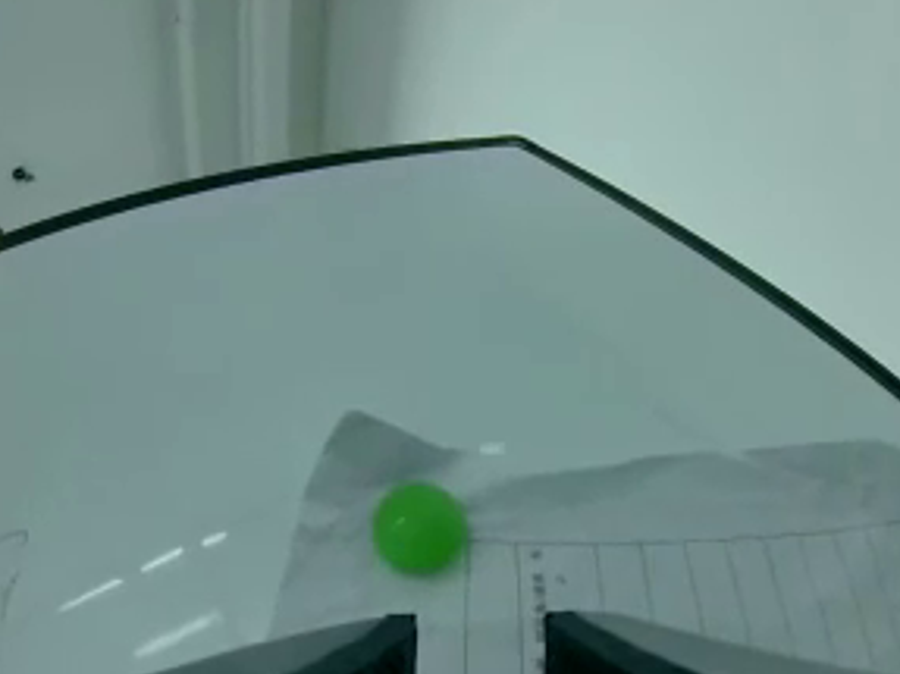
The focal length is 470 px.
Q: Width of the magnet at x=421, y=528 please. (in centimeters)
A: Best guess: 3.1cm.
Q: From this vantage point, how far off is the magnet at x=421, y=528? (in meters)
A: It's roughly 0.145m from the lens.
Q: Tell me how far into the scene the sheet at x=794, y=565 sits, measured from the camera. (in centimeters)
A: Close to 15.1cm.
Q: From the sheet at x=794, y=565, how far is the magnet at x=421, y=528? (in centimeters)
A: About 13.6cm, straight-line.
